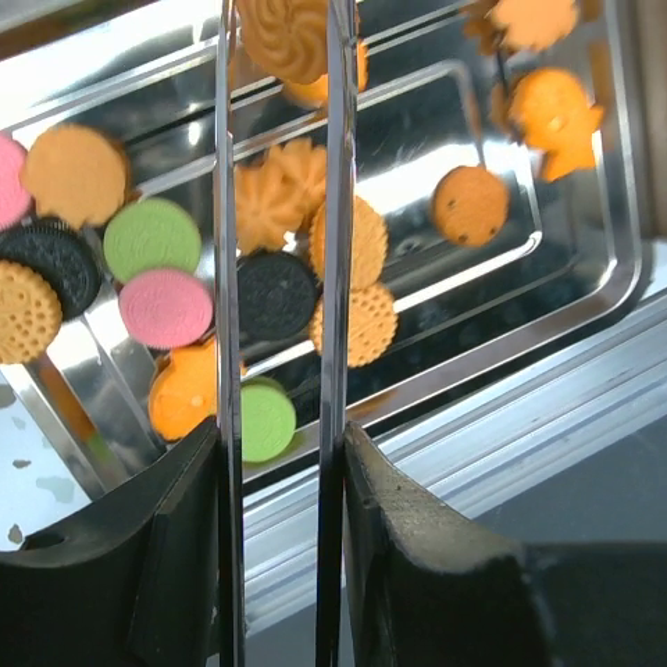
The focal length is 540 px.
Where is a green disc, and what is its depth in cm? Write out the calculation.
Location: (153, 235)
Endpoints: (102, 246), (197, 232)
Size in pixels = sqrt((197 - 102)**2 + (246 - 232)**2) = 96 px
Physical size ~ 4.3 cm
Depth = focal length * physical size / size in pixels = 540 * 4.3 / 96 = 24.2 cm
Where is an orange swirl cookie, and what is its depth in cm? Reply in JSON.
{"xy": [368, 228], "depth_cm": 26.4}
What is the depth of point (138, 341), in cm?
26.4
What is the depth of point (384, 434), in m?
0.330
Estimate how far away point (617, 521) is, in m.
0.396
